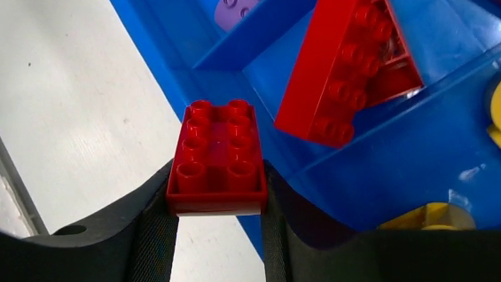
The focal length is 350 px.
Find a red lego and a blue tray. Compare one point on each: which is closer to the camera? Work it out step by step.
Red lego: pixel (216, 178), depth ≈ 11.8 cm
Blue tray: pixel (422, 149), depth ≈ 19.9 cm
Comparison: 11.8 < 19.9
Closer: red lego
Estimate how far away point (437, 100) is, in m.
0.191
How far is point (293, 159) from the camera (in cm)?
23.4
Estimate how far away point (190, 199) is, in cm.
10.9
